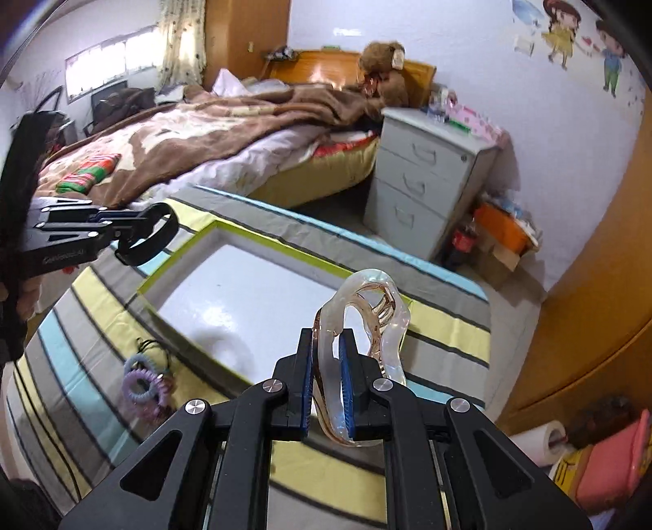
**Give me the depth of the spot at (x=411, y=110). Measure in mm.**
892 mm

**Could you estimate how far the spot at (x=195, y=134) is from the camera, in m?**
0.809 m

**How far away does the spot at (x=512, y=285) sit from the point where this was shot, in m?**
1.055 m

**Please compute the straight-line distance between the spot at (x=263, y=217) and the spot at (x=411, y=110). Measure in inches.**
37.3 in

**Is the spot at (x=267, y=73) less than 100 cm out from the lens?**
no

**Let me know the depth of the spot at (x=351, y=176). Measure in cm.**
96.5 cm

